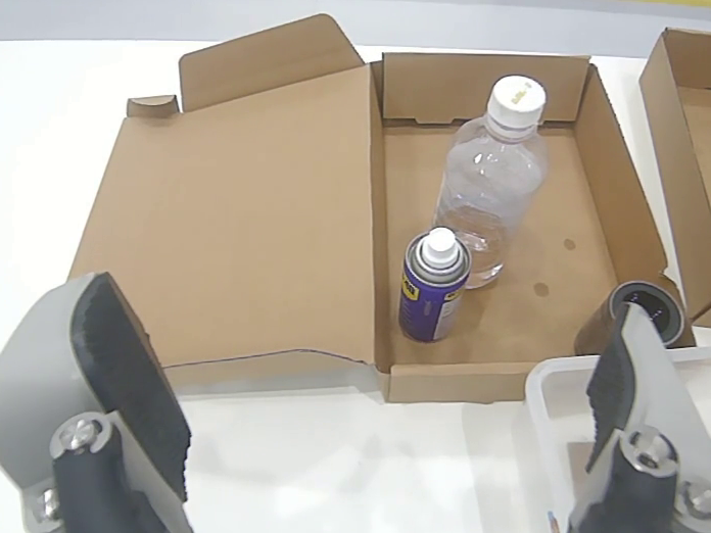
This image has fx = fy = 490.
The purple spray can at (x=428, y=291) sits 13 inches from the camera.
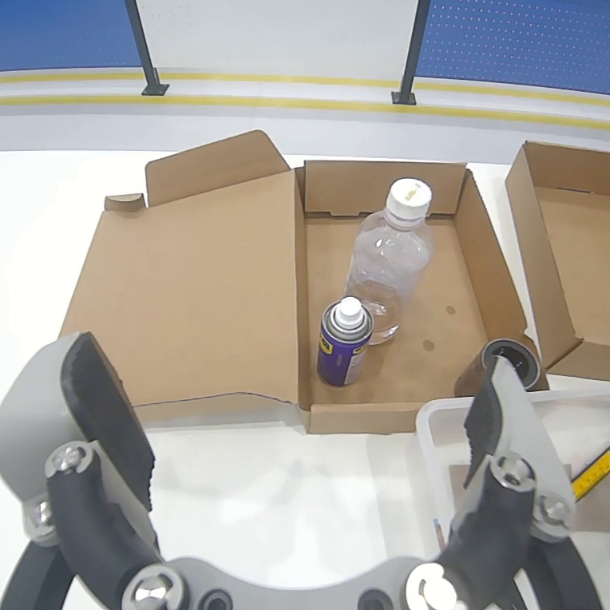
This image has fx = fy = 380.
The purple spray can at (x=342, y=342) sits 13 inches from the camera.
